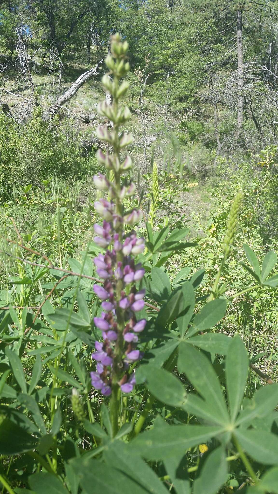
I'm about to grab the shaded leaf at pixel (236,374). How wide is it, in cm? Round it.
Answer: 2 centimetres.
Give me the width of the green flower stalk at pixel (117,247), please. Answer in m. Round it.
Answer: 0.04 metres.
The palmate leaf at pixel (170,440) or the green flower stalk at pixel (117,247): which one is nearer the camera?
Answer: The palmate leaf.
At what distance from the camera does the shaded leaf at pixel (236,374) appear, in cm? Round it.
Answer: 32 centimetres.
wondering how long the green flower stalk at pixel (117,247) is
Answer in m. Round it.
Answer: 0.36 metres.
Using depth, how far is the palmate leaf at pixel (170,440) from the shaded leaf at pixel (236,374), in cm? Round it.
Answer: 8 centimetres.
